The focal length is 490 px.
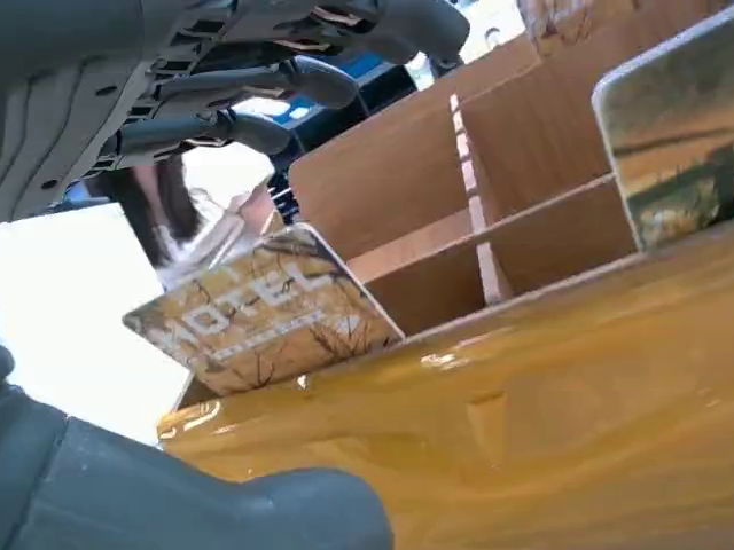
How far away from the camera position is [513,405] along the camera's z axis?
10.4 cm

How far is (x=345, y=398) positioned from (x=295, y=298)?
0.028 m

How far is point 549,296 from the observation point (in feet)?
0.323

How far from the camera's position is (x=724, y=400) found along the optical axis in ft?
0.302

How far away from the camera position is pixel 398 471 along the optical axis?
11.7cm

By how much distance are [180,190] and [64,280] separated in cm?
40.8

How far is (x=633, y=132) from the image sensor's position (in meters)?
0.077

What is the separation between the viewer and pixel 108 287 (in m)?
0.524

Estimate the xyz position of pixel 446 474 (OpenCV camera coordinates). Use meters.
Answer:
(0.018, 0.046, 0.113)

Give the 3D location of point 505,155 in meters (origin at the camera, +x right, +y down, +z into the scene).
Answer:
(0.058, -0.050, 0.209)

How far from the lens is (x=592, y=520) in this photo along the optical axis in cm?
10.6

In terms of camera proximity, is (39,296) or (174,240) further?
(174,240)

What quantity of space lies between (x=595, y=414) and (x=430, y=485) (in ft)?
0.133

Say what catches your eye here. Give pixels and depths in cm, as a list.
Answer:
- card (264, 312): 11.0 cm

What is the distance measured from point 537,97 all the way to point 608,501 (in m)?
0.152

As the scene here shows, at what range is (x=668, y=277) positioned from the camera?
90 millimetres

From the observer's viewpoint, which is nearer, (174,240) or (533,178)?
(533,178)

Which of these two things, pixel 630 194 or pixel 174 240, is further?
pixel 174 240
